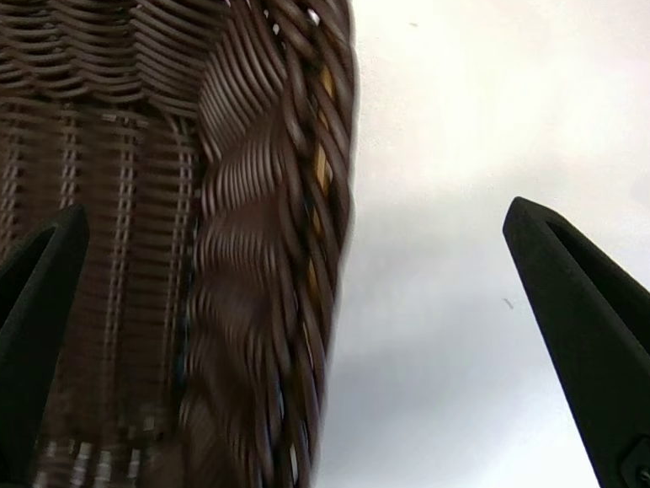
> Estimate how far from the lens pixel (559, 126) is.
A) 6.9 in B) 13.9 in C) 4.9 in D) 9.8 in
D) 9.8 in
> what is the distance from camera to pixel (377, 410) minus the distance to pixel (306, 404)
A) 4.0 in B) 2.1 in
A) 4.0 in
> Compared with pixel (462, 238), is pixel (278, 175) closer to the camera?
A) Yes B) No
A) Yes
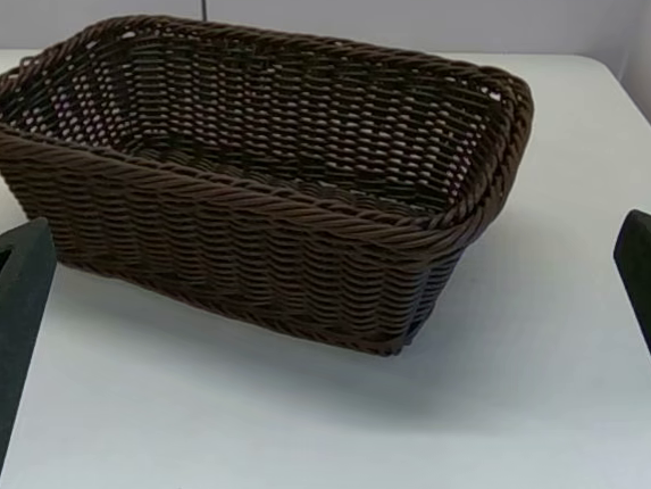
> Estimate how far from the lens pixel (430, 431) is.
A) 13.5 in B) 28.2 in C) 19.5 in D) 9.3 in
A) 13.5 in
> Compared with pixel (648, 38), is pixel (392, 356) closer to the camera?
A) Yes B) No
A) Yes
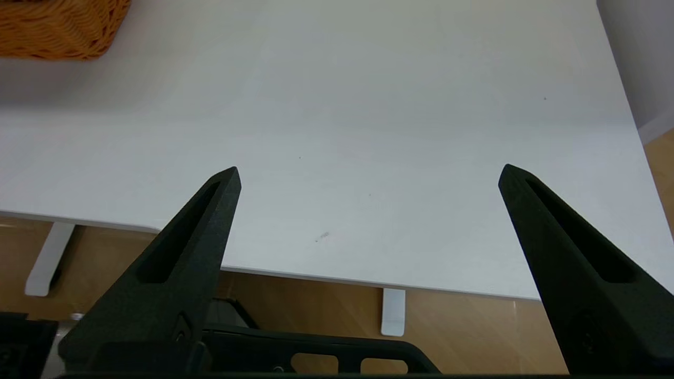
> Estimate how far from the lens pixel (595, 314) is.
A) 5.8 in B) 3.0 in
B) 3.0 in
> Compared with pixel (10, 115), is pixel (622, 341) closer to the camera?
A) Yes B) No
A) Yes
